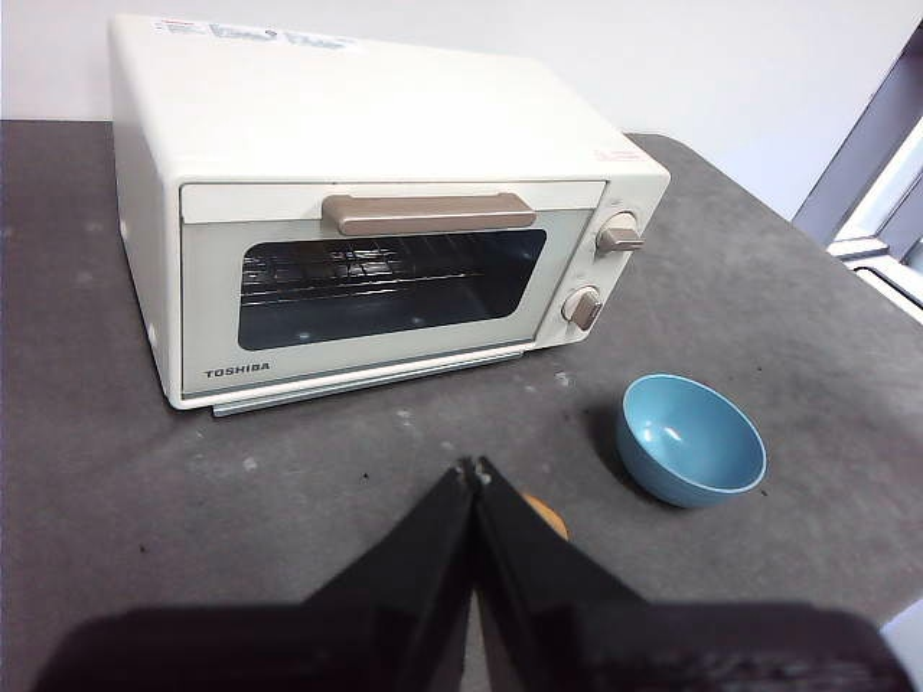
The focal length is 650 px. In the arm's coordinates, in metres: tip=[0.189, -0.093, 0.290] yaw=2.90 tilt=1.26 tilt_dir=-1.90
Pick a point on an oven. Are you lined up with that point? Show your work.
Oven: at (374, 202)
Spot straight below the gripper: below the image
Offset right in the image ≈ -0.035 m
Offset up in the image ≈ 0.272 m
Image right, in the arm's axes = (cos(yaw), sin(yaw)) = (cos(2.90), sin(2.90)) = (-0.971, 0.239)
Image up, in the arm's axes = (-sin(yaw), cos(yaw)) = (-0.239, -0.971)
Move = offset right × image right + offset up × image up = -0.035 × (-0.971, 0.239) + 0.272 × (-0.239, -0.971) = (-0.031, -0.272) m
Target = tip + move = (0.189, -0.093) + (-0.031, -0.272) = (0.158, -0.365) m
Length of the move = √((-0.031)² + (-0.272)²) = 0.274 m
Lined up (within 0.02 m)? 0.274 ≥ 0.02, so no
